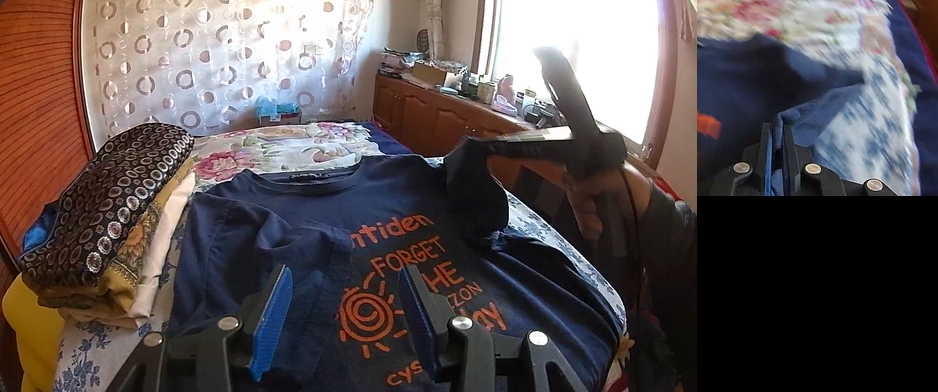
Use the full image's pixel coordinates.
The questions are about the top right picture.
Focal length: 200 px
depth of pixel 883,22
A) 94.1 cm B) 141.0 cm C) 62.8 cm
A

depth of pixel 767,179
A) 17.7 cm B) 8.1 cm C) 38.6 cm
B

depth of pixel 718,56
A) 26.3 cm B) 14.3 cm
A

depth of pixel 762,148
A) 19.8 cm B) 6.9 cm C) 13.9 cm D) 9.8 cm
D

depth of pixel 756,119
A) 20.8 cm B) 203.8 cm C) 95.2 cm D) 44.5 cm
A

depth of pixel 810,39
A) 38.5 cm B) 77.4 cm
B

